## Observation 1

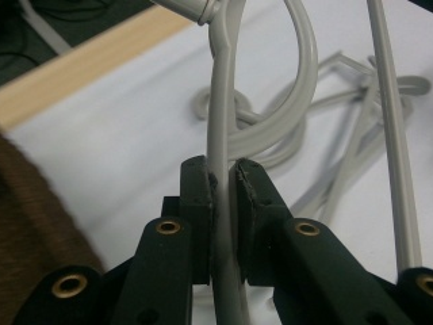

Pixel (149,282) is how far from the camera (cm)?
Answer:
Maybe 5.5 cm.
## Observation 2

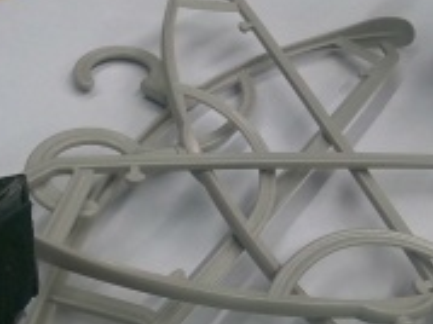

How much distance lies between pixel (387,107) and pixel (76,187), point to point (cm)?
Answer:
Straight line: 25.7 cm.
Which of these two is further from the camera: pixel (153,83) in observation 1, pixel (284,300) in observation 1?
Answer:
The more distant is pixel (153,83) in observation 1.
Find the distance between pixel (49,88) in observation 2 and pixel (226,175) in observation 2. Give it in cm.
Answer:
Around 14.6 cm, point to point.
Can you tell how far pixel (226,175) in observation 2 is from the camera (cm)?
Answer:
Close to 33.6 cm.
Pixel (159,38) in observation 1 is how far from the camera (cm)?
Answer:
I'd say 46.4 cm.
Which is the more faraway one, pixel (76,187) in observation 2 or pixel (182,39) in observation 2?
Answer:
Pixel (182,39) in observation 2, I'd say.
